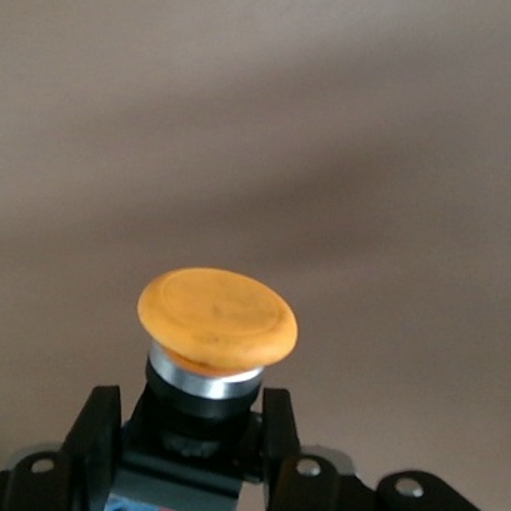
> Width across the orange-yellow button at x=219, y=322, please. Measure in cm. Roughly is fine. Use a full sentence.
The width across the orange-yellow button at x=219, y=322 works out to 4 centimeters.
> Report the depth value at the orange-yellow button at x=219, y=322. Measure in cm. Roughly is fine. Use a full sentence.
The depth of the orange-yellow button at x=219, y=322 is 13 centimeters.
